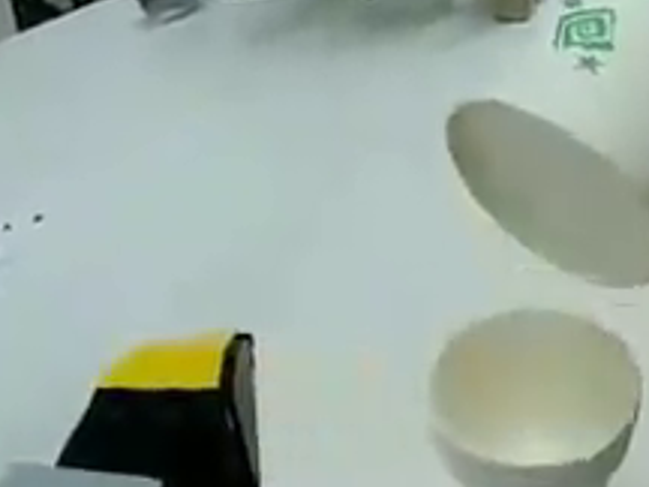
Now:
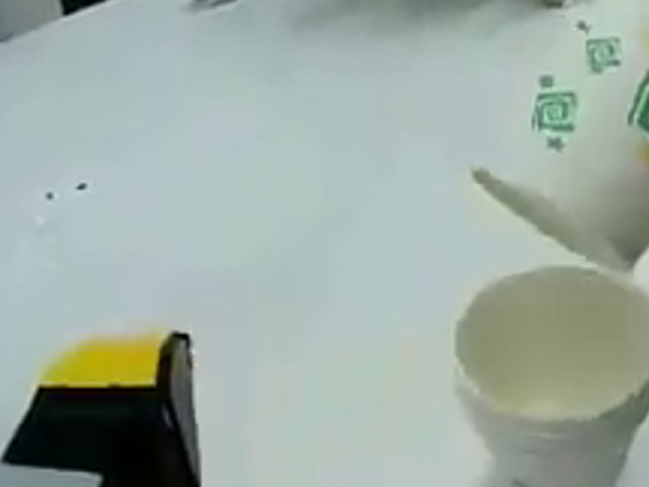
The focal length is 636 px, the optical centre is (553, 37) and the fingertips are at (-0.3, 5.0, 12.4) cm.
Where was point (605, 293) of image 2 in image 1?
[579, 336]
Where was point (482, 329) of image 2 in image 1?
[454, 373]
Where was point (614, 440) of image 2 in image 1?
[589, 483]
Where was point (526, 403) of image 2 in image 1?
[500, 448]
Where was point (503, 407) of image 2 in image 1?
[477, 451]
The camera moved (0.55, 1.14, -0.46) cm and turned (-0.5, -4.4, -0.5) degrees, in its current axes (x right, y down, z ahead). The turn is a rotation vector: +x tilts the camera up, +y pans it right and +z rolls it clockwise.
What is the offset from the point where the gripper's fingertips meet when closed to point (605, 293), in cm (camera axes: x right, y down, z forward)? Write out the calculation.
Match in image 1: (579, 336)
Lens distortion: too large to triangulate
Estimated depth ≈ 22.7 cm
Right of the camera ≈ 2.0 cm
Down from the camera ≈ 9.7 cm
Offset = (right, down, depth) - fingertips = (2.0, 9.7, 22.7) - (-0.3, 5.0, 12.4) = (2.3, 4.7, 10.3) cm
Between the fingers? no
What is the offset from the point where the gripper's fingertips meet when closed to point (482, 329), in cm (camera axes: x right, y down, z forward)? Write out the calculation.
Match in image 1: (454, 373)
Lens distortion: too large to triangulate
Estimated depth ≈ 21.6 cm
Right of the camera ≈ -2.6 cm
Down from the camera ≈ 10.7 cm
Offset = (right, down, depth) - fingertips = (-2.6, 10.7, 21.6) - (-0.3, 5.0, 12.4) = (-2.3, 5.7, 9.2) cm
Between the fingers? no
